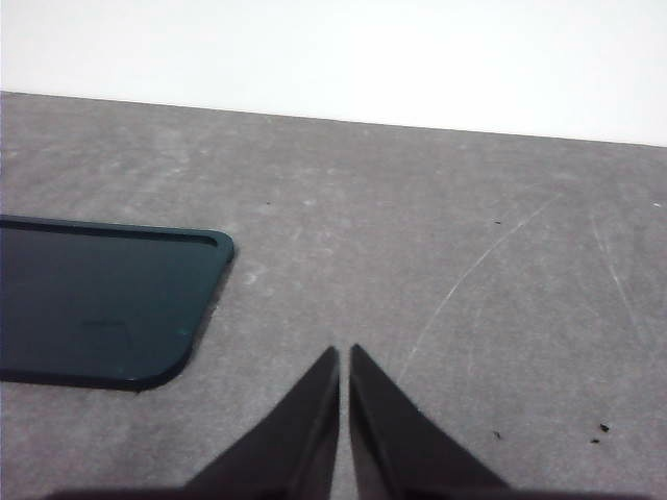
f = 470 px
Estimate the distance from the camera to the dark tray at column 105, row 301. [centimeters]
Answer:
It's 31.3 centimeters away.
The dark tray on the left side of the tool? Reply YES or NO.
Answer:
YES
